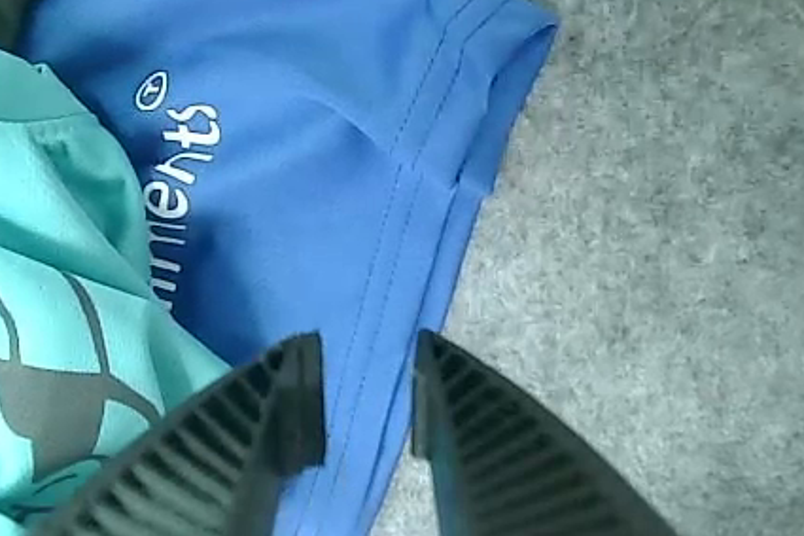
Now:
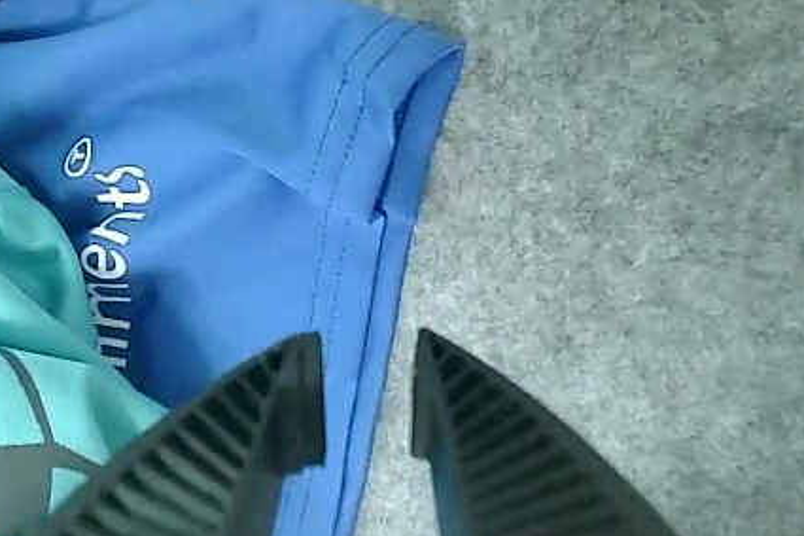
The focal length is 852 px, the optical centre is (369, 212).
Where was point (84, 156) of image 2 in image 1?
[158, 90]
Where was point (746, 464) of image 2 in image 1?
[786, 475]
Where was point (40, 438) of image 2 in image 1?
[97, 368]
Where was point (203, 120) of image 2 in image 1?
[288, 66]
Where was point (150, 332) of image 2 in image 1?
[201, 278]
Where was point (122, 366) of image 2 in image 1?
[170, 310]
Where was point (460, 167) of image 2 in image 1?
[537, 145]
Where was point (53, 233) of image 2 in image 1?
[121, 165]
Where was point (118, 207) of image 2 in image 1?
[184, 146]
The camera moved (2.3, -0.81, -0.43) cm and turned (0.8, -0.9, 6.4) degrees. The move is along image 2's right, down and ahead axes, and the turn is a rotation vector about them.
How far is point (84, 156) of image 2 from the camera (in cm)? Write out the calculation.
Match in image 1: (158, 90)
Lens distortion: small
Corrected for the turn = (158, 90) rotated by (-0.8, 0.9, -6.4) degrees = (161, 126)
Parallax in x = 161 - 84 = 77 px
Pixels from centre = 161 - 369 = -208 px
Depth = (focal length × move right - pixels from centre × move ahead) / parallax = (852 × 2.3 - (-208) × (-0.43)) / 77 = (1959.6 - 89.44) / 77 = 1870.16 / 77 = 24.3 cm
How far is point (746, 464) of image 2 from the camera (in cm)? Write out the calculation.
Match in image 1: (786, 475)
Lens distortion: small
Corrected for the turn = (786, 475) rotated by (-0.8, 0.9, -6.4) degrees = (832, 441)
Parallax in x = 832 - 746 = 86 px
Pixels from centre = 832 - 369 = 463 px
Depth = (focal length × move right - pixels from centre × move ahead) / parallax = (852 × 2.3 - 463 × (-0.43)) / 86 = (1959.6 - (-199.09)) / 86 = 2158.69 / 86 = 25.1 cm
